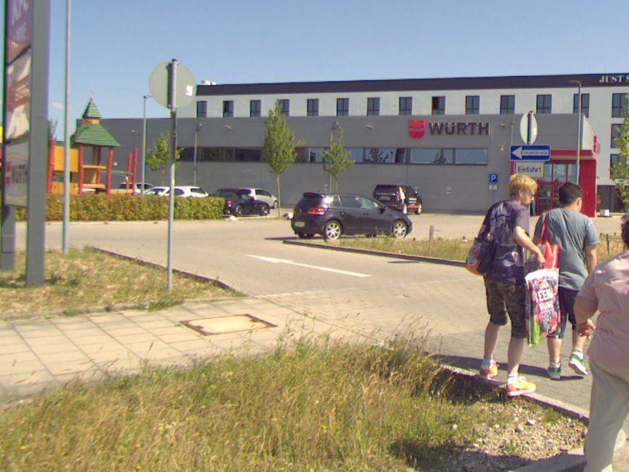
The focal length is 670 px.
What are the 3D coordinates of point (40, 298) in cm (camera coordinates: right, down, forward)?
(-316, 70, 857)

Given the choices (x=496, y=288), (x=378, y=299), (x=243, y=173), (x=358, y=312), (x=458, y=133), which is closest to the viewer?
(x=496, y=288)

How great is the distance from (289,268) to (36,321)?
5375 mm

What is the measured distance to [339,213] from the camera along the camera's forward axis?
20.8 m

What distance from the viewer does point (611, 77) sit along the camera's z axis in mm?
67244

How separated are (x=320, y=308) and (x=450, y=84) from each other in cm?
7137

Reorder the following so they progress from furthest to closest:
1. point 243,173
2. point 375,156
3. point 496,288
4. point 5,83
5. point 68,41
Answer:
point 243,173 → point 375,156 → point 68,41 → point 5,83 → point 496,288

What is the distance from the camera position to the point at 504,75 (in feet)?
239

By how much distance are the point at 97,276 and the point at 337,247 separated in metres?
7.30

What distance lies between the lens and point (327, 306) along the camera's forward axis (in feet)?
27.5

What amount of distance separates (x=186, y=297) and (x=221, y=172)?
152 feet

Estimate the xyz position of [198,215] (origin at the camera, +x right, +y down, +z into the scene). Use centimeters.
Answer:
(-516, -90, 3209)

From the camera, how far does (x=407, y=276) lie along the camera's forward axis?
1104 centimetres

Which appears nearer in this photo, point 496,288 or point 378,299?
point 496,288

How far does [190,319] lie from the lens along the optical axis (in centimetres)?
766

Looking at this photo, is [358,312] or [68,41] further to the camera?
[68,41]

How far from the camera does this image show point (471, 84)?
7449 centimetres

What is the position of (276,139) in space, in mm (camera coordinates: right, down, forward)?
(-1822, -4780, 35116)

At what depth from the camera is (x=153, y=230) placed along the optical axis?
25050 millimetres

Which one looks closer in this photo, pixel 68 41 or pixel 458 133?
pixel 68 41

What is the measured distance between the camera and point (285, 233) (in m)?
23.7

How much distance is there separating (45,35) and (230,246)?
9076 mm

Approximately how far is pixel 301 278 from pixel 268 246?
705cm
